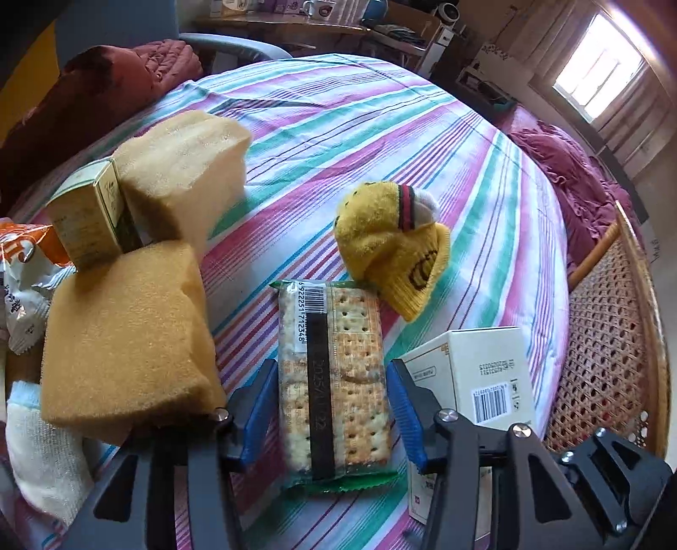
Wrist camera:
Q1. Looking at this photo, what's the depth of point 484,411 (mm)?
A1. approx. 83 millimetres

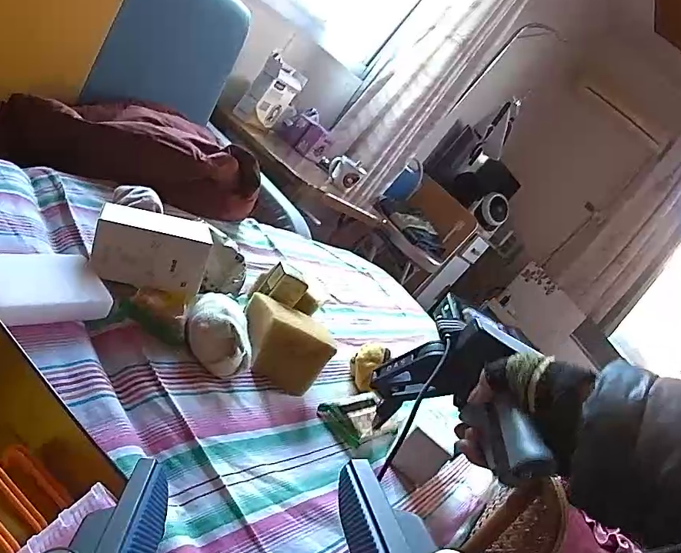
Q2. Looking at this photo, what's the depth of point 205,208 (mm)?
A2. approx. 611 millimetres

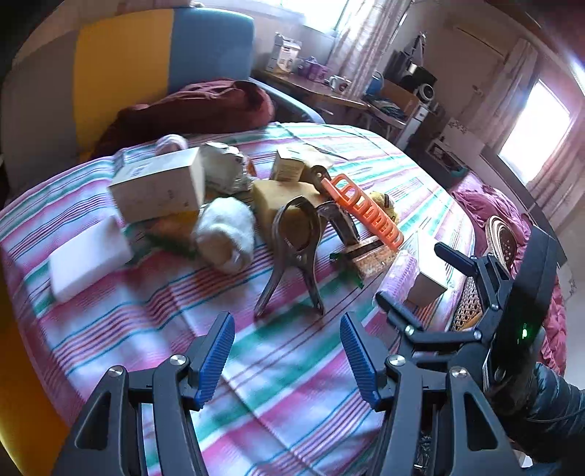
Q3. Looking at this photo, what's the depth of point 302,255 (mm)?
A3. approx. 201 millimetres

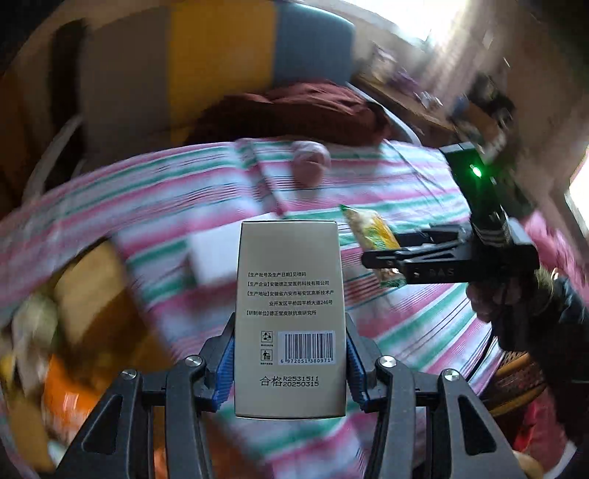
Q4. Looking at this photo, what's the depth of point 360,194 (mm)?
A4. approx. 351 millimetres

